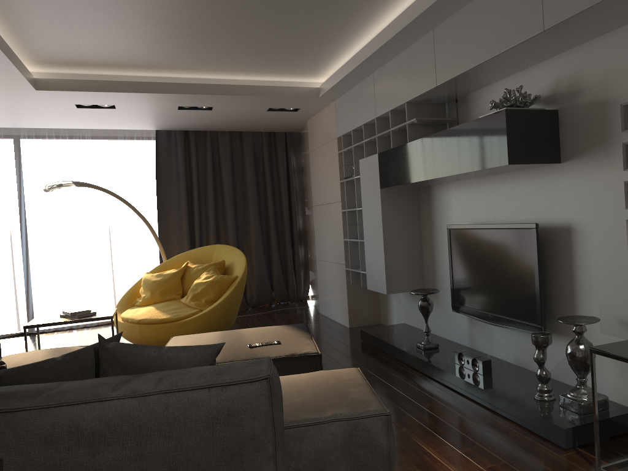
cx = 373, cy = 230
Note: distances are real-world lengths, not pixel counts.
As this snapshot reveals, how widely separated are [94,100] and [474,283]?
4.03 meters

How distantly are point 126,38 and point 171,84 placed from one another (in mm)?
1035

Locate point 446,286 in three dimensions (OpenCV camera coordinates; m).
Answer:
(0.63, 0.48, 4.64)

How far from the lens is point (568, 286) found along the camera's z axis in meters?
3.24

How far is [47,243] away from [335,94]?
421cm

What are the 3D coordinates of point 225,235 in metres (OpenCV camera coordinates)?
(-2.07, 0.07, 7.56)

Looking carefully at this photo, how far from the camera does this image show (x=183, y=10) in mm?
3674

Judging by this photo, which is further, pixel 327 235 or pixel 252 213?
pixel 252 213

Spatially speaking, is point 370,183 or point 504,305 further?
point 370,183

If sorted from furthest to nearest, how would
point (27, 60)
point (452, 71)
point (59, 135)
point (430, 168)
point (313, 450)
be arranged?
point (59, 135) > point (27, 60) > point (430, 168) > point (452, 71) > point (313, 450)

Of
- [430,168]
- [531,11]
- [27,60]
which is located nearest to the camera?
[531,11]

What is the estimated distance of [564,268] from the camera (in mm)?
3268

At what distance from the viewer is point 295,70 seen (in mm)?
5303

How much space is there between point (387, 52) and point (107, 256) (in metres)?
4.95

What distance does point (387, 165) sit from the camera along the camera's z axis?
4.68 meters

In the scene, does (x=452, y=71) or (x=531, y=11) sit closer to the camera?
(x=531, y=11)

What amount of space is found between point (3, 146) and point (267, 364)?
6.37 m

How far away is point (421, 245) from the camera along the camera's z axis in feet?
16.5

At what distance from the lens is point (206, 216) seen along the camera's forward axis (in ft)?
24.4

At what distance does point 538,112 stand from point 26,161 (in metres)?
6.34

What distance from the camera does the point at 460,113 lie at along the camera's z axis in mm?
4246

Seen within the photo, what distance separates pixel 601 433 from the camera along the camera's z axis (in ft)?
8.97

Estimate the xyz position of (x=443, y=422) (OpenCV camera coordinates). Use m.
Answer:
(0.40, 1.11, 3.11)
